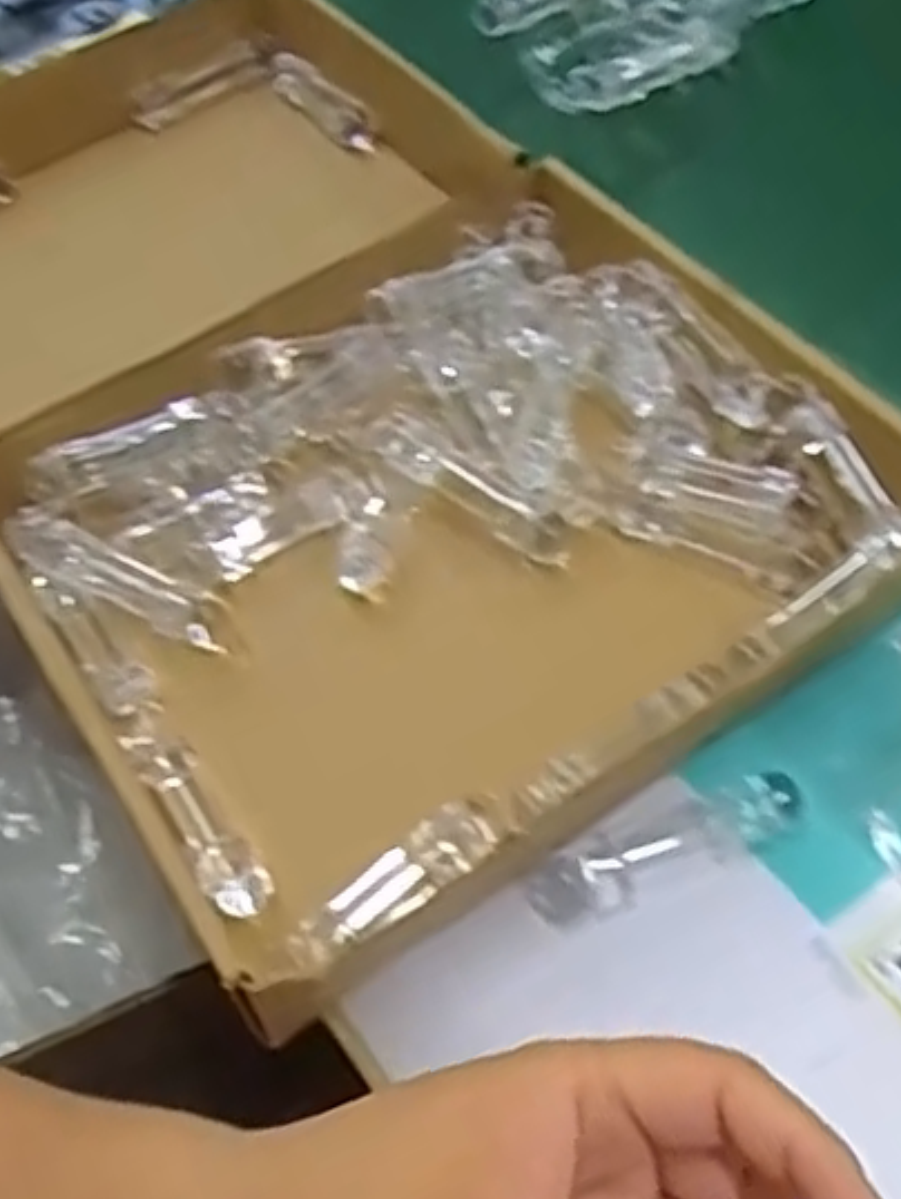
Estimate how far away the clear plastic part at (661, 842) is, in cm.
44.7
